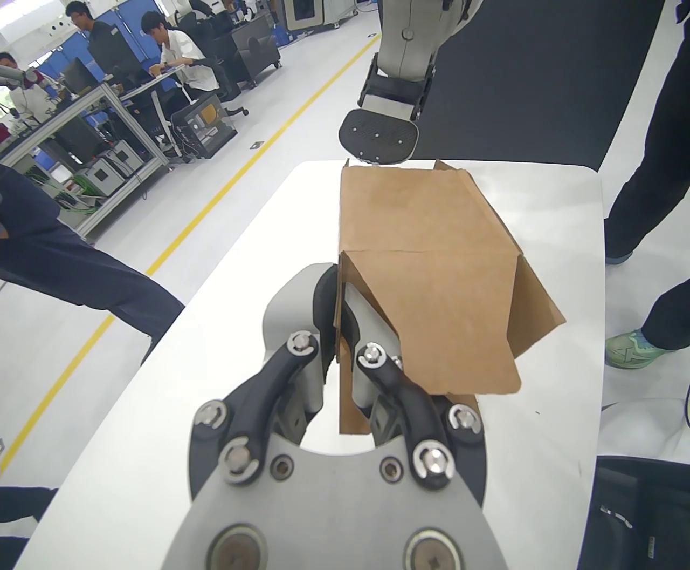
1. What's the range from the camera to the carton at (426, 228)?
5.2in
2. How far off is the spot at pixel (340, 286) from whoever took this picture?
4.6in
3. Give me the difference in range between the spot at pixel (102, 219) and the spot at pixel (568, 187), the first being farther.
83.8in
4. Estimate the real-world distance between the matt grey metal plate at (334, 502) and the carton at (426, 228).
4.7in
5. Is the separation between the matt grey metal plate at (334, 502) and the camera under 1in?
no
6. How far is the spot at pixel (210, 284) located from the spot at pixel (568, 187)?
24.7in
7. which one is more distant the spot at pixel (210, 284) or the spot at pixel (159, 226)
the spot at pixel (159, 226)
